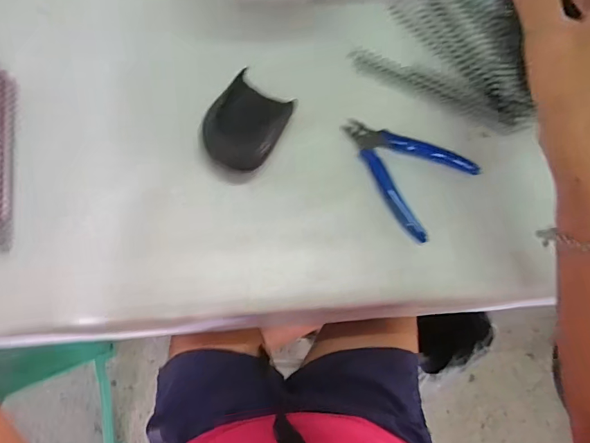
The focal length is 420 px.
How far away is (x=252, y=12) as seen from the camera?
0.407 m

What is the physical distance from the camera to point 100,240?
33.4cm

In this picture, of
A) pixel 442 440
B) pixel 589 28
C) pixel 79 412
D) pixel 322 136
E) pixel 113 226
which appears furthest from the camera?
pixel 442 440

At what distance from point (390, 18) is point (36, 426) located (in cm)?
109.9

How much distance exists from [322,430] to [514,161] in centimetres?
30.1

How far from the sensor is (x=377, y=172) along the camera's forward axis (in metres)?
0.388

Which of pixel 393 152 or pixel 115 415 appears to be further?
pixel 115 415

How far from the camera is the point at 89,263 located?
0.330 m

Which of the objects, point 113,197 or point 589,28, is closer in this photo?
point 589,28

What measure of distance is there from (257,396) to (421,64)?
390mm

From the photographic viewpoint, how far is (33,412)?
3.036 feet

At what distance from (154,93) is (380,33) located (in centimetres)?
21.9

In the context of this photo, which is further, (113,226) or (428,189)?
(428,189)

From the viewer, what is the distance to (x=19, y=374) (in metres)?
0.684

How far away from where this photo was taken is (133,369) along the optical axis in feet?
3.369

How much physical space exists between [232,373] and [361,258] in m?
0.237

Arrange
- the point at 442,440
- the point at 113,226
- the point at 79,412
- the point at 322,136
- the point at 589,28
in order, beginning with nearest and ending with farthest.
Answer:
the point at 589,28 → the point at 113,226 → the point at 322,136 → the point at 79,412 → the point at 442,440

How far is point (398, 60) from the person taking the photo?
417 mm

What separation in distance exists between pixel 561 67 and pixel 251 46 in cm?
24.3

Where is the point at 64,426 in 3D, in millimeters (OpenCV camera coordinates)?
(-569, 505, 953)

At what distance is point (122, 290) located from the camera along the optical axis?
33.2 centimetres

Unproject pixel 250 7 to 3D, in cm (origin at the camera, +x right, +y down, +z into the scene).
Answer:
(-4.4, -19.7, 40.9)

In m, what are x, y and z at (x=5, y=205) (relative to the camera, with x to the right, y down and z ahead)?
(-0.236, -0.013, 0.325)
